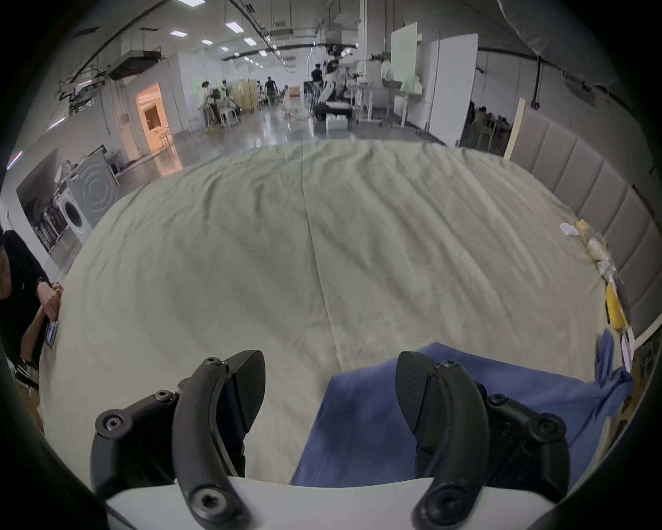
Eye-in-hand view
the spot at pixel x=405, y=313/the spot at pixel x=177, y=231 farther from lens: The spot at pixel x=177, y=231.
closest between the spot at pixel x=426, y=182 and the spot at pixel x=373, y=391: The spot at pixel x=373, y=391.
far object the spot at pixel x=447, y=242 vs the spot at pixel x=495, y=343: The spot at pixel x=447, y=242.
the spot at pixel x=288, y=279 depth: 21 cm.
